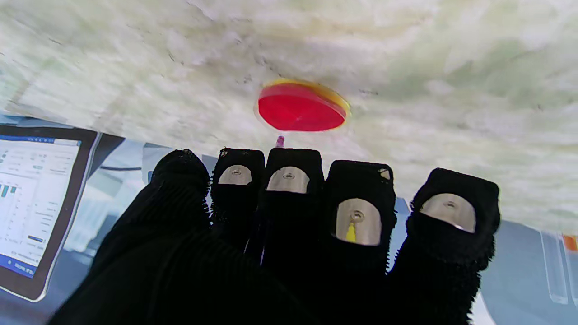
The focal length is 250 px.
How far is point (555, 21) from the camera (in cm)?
10.5
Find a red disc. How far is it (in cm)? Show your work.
Position in the image: (295, 109)
Edges: (258, 106), (341, 108)
Size in pixels = sqrt((341 - 258)^2 + (108 - 106)^2) = 83 px
Physical size ≈ 7.5 cm
Distance = focal length * physical size / size in pixels = 250 * 7.5 / 83 = 22.6 cm
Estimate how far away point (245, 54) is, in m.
0.176
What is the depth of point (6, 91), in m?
0.420
